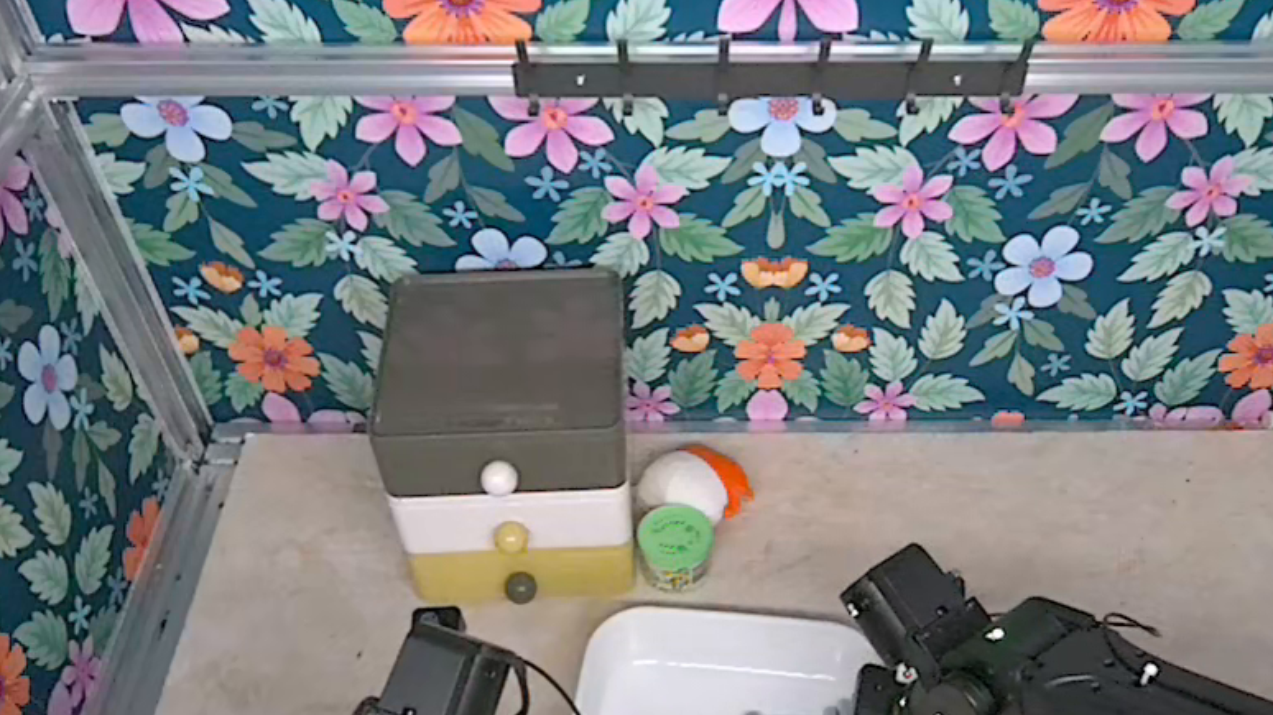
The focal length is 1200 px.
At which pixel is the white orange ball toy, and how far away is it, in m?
(698, 477), 1.127 m
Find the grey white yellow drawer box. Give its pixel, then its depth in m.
(500, 424), 0.942 m
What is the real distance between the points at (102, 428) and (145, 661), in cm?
22.7
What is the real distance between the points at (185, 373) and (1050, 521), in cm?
86.8
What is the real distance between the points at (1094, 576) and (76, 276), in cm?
95.7
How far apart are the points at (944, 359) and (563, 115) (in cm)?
44.2
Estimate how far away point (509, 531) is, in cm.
100.2
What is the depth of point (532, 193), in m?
1.061
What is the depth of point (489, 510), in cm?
99.6
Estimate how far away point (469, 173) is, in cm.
104.0
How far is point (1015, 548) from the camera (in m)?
1.149
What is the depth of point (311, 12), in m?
0.932
